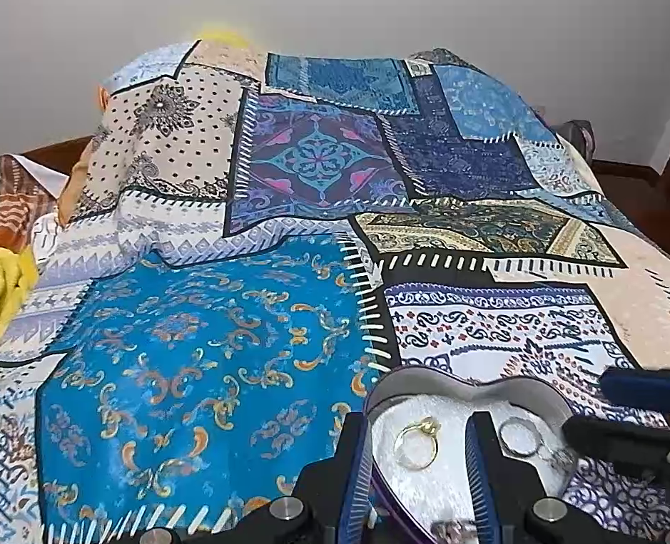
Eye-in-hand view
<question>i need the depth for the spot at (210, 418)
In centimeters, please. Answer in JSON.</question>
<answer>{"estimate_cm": 20.4}</answer>
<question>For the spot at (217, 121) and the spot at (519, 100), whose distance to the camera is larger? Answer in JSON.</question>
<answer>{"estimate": "spot at (519, 100)"}</answer>
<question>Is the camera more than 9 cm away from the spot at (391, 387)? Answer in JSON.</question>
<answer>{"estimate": true}</answer>
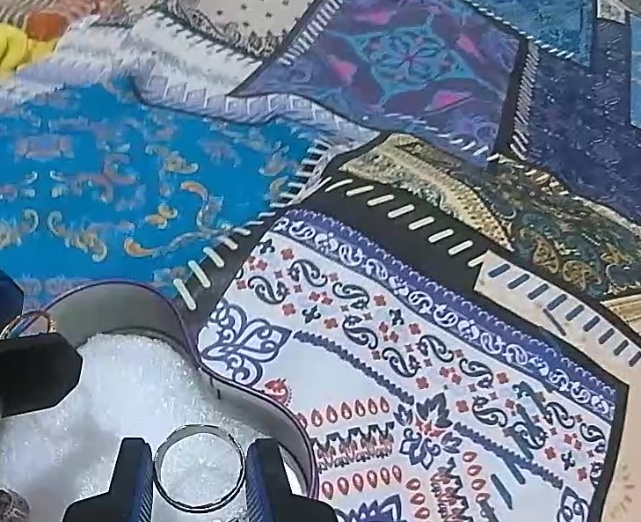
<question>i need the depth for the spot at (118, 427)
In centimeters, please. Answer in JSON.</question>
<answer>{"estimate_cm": 14.1}</answer>
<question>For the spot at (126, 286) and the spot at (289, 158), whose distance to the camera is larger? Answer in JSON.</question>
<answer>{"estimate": "spot at (289, 158)"}</answer>
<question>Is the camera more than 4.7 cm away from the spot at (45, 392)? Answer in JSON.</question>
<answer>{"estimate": true}</answer>
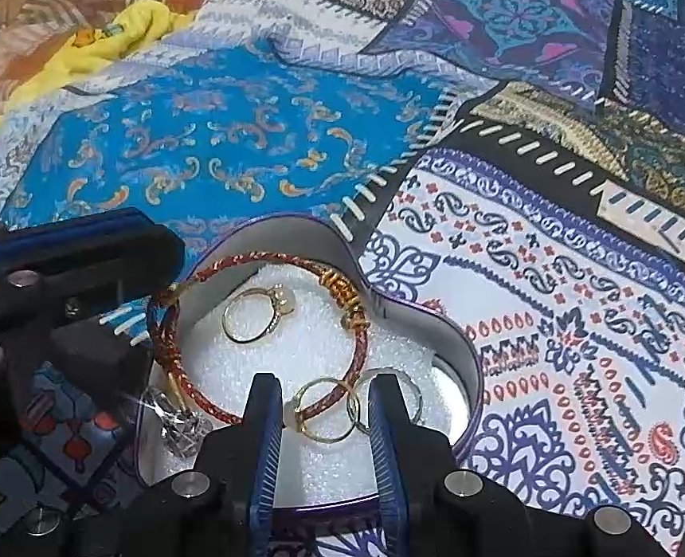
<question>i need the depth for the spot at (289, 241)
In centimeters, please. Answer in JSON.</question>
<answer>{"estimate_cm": 16.6}</answer>
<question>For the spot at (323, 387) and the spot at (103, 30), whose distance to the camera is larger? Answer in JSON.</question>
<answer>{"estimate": "spot at (103, 30)"}</answer>
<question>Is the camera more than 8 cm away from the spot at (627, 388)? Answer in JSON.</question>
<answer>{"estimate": true}</answer>
